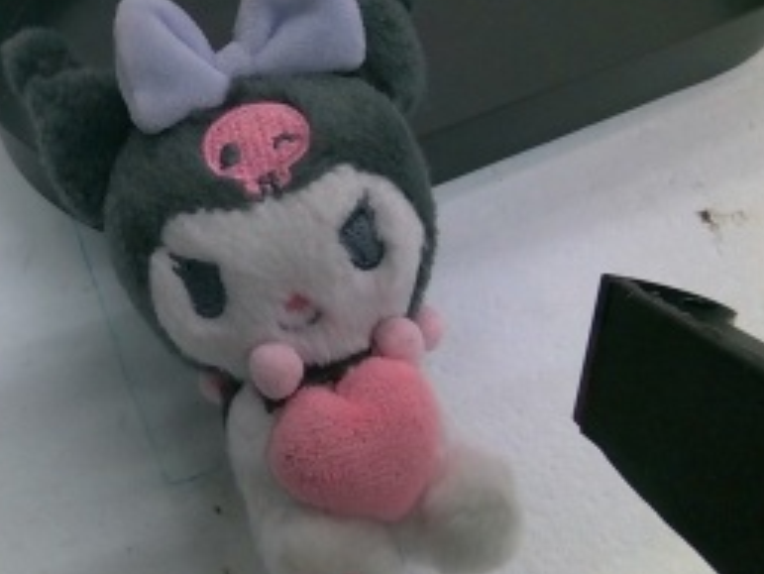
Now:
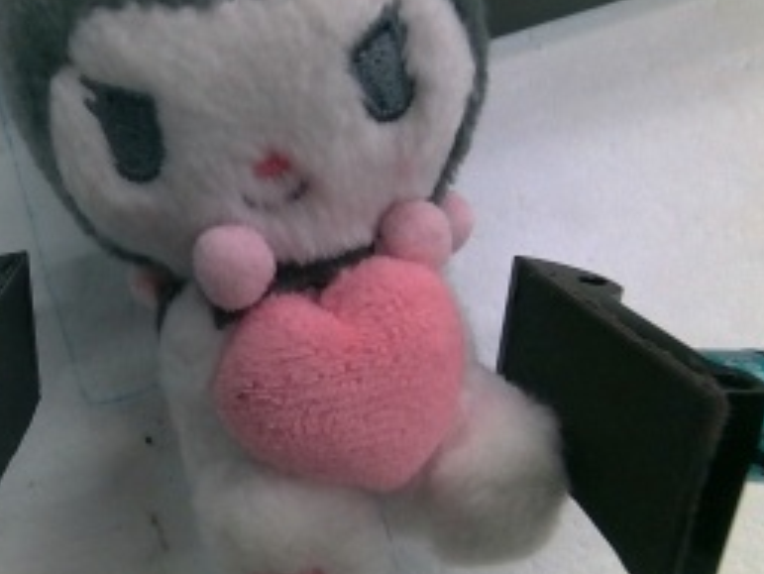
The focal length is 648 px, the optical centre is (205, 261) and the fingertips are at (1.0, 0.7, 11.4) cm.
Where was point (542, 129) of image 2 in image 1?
[510, 243]
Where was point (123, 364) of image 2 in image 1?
[194, 450]
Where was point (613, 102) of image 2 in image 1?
[565, 218]
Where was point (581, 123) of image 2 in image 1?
[540, 236]
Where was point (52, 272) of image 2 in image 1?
[134, 381]
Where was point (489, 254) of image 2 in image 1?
[474, 345]
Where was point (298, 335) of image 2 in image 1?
[322, 413]
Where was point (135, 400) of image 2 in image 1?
[205, 477]
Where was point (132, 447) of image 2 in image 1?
[205, 516]
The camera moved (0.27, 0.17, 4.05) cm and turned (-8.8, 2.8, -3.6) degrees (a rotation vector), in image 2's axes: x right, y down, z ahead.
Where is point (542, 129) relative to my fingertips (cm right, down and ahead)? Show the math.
Match in image 1: (510, 243)
Lens distortion: small
Corrected for the turn = (510, 243) rotated by (8.8, -2.8, 3.6) degrees = (480, 162)
Shift in x = 480 − 542 = -62 px
Pixels from centre = 480 − 205 = 275 px
Depth = (focal length × move right − pixels from centre × move ahead) / shift = (648 × 0.27 − 275 × 4.05) / (-62) = (174.96 − 1113.75) / (-62) = -938.79 / (-62) = 15.1 cm
Right of the camera = (x − centre x) × depth / focal length = (542 − 205) × 15.1 / 648 = 7.9 cm
Down from the camera = (y − centre y) × depth / focal length = (129 − 261) × 15.1 / 648 = -3.1 cm
From the fingertips = (right, down, depth) − fingertips = (7.9, -3.1, 15.1) − (1.0, 0.7, 11.4) = (6.9, -3.8, 3.7) cm
If I closed now, would that point be between the fingertips? no
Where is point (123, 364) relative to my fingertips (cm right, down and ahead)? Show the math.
Match in image 1: (194, 450)
Lens distortion: small
Corrected for the turn = (194, 450) rotated by (8.8, -2.8, 3.6) degrees = (155, 344)
Shift in x = 155 − 123 = 32 px
Pixels from centre = 155 − 205 = -50 px
Depth = (focal length × move right − pixels from centre × move ahead) / shift = (648 × 0.27 − (-50) × 4.05) / 32 = (174.96 − (-202.5)) / 32 = 377.46 / 32 = 11.8 cm
Right of the camera = (x − centre x) × depth / focal length = (123 − 205) × 11.8 / 648 = -1.5 cm
Down from the camera = (y − centre y) × depth / focal length = (364 − 261) × 11.8 / 648 = 1.9 cm
From the fingertips = (right, down, depth) − fingertips = (-1.5, 1.9, 11.8) − (1.0, 0.7, 11.4) = (-2.5, 1.2, 0.4) cm
If I closed now, would that point be between the fingertips? maybe
